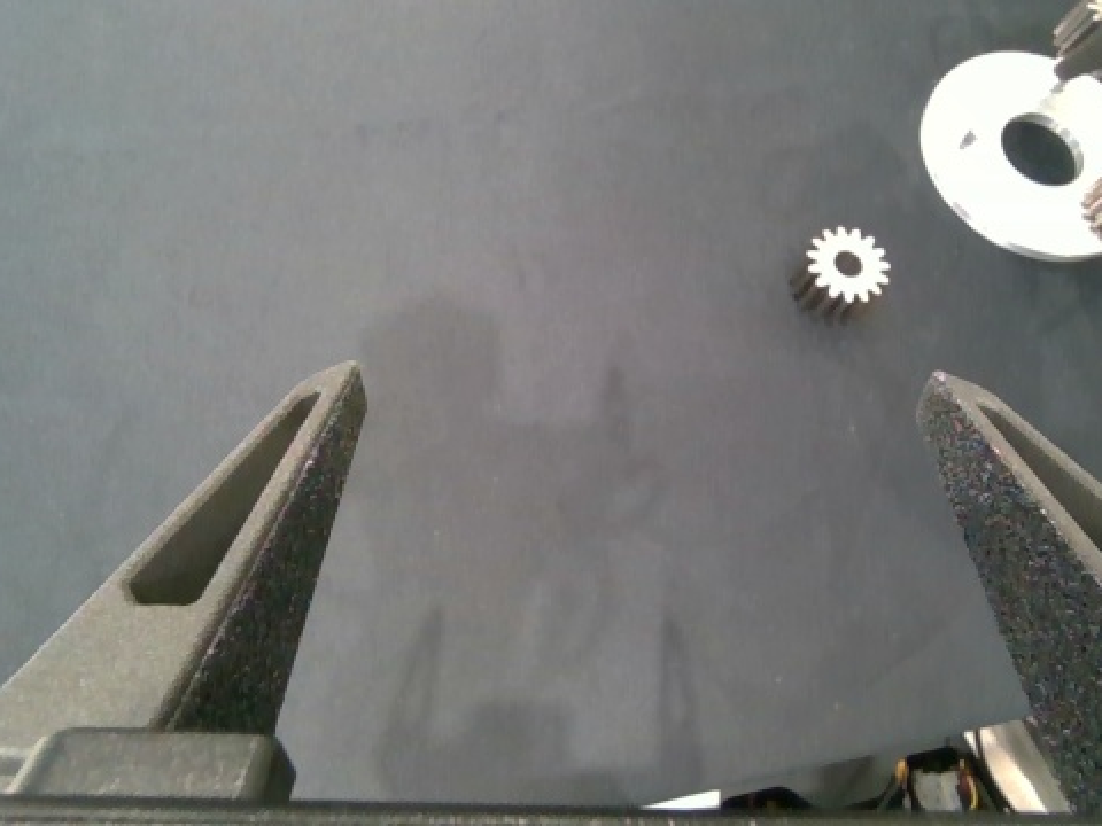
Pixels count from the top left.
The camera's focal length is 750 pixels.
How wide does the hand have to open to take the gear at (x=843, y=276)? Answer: approximately 0.037 m
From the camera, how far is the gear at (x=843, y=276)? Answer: approximately 0.369 m
